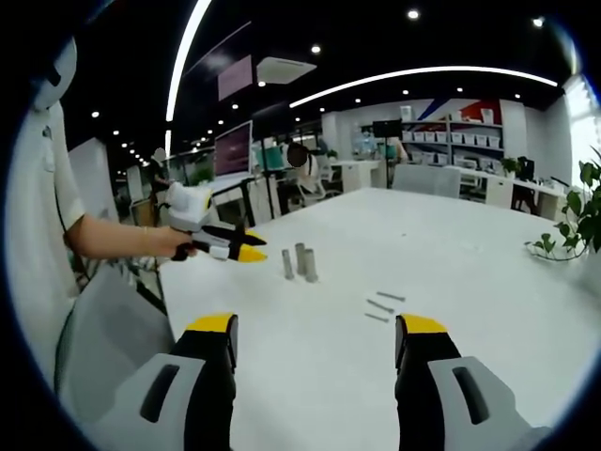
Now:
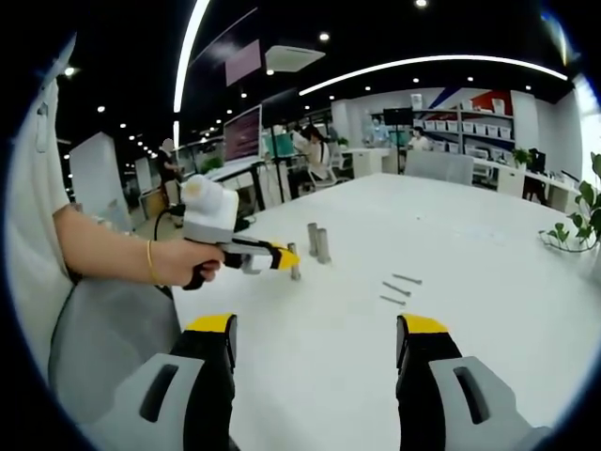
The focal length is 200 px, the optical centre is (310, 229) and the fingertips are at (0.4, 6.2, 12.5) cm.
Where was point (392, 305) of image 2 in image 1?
[376, 322]
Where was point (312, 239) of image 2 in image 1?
[299, 258]
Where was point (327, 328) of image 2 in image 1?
[315, 343]
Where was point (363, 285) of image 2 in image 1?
[350, 302]
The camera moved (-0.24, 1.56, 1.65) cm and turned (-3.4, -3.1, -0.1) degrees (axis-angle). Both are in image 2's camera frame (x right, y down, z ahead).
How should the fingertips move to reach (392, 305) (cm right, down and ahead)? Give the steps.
Same point in image 1: (376, 322)
Lens distortion: too large to triangulate
Estimated depth ≈ 25.0 cm
Right of the camera ≈ 11.6 cm
Down from the camera ≈ 10.7 cm
Offset = (right, down, depth) − fingertips = (11.6, 10.7, 25.0) − (0.4, 6.2, 12.5) = (11.2, 4.5, 12.5) cm
Between the fingers? no
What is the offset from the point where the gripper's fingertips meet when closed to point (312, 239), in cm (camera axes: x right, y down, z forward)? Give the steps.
Same point in image 1: (299, 258)
Lens distortion: small
Without the rotation = (299, 258) rotated by (3.4, 3.1, 0.1) degrees = (310, 246)
Parallax in y = 246 − 239 = 7 px, too small to triangulate
Estimated depth ≈ 39.0 cm
Right of the camera = (x − centre x) × depth / focal length = (312 − 310) × 39.0 / 200 = 0.4 cm
Down from the camera = (y − centre y) × depth / focal length = (239 − 229) × 39.0 / 200 = 1.9 cm
Offset = (right, down, depth) − fingertips = (0.4, 1.9, 39.0) − (0.4, 6.2, 12.5) = (0.0, -4.3, 26.5) cm
Between the fingers? no
